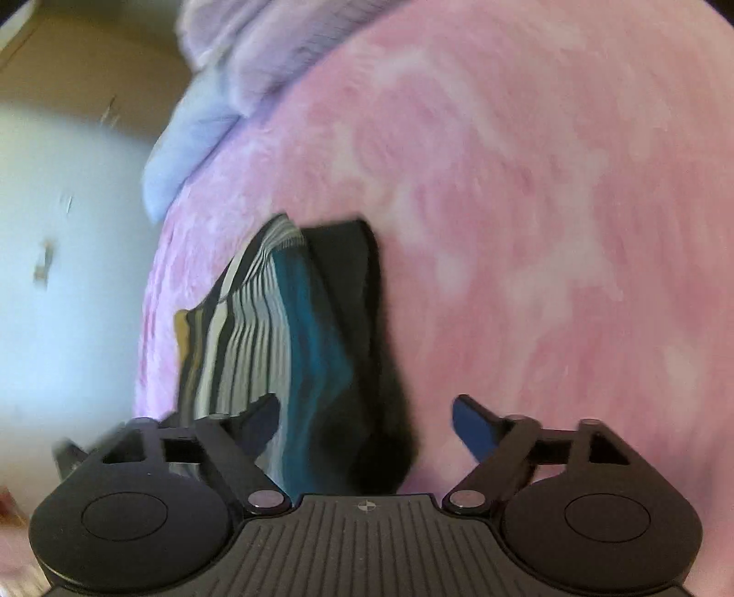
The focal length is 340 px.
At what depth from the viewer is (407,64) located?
28.4cm

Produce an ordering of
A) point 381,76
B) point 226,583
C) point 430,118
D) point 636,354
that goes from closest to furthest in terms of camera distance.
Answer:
1. point 226,583
2. point 636,354
3. point 430,118
4. point 381,76

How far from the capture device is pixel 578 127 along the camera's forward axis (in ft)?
0.55

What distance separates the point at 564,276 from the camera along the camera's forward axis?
0.17 m

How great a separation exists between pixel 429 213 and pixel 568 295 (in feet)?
0.38

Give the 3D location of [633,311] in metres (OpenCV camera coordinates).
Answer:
(0.137, -0.004, 0.139)

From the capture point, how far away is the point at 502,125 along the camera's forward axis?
208mm

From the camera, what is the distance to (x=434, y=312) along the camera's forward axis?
0.726ft

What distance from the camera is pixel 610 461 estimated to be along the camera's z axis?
66mm

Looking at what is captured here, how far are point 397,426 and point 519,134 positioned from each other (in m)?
0.22

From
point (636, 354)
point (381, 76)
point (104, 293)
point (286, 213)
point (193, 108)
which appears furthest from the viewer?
point (104, 293)

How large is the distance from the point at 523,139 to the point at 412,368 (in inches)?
6.96

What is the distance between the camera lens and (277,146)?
1.429 ft

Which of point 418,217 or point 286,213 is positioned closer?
point 418,217

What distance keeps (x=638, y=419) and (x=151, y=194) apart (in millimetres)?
939

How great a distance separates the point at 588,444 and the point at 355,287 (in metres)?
0.20

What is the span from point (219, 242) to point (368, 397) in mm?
426

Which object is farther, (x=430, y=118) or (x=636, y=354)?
(x=430, y=118)

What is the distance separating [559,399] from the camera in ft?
0.52

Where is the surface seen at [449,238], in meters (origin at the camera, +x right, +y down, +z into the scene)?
(0.054, -0.055, 0.224)

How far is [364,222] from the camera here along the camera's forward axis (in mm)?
271

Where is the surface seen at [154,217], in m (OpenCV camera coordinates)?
(-0.582, -0.274, 0.764)

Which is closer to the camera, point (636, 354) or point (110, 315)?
point (636, 354)
